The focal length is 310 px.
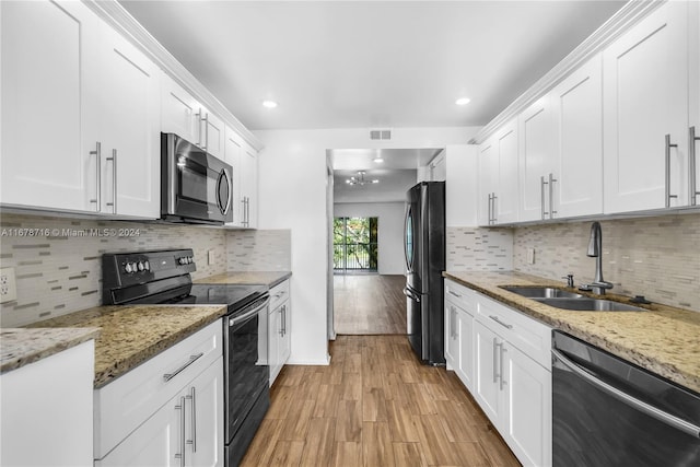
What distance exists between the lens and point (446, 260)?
10.3 feet

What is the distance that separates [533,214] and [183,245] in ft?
8.32

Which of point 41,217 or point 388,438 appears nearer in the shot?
point 41,217

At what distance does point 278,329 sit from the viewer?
271 centimetres

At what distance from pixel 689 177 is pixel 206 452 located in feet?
7.15

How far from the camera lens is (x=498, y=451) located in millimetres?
1889

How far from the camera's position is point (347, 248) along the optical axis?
10898 mm

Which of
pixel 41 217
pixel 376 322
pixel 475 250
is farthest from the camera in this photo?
pixel 376 322

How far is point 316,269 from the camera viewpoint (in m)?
3.25

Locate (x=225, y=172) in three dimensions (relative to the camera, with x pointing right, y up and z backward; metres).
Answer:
(-0.89, 0.44, -2.25)

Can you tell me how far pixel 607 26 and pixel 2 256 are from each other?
2630 mm

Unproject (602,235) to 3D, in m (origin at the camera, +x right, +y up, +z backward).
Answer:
(1.54, -0.01, -1.92)

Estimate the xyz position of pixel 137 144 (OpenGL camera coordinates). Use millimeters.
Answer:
(-967, 403, -1431)

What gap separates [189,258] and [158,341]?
1.39 meters

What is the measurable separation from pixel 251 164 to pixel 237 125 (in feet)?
1.62

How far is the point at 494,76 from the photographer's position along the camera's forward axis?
7.40 feet

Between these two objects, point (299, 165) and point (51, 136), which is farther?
point (299, 165)

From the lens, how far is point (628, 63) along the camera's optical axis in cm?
135

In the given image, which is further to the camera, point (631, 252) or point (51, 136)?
point (631, 252)

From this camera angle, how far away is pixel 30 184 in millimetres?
939

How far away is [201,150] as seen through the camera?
75.7 inches

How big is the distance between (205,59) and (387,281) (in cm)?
746

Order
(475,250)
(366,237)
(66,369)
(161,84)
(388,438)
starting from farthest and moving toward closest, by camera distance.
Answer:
(366,237), (475,250), (388,438), (161,84), (66,369)
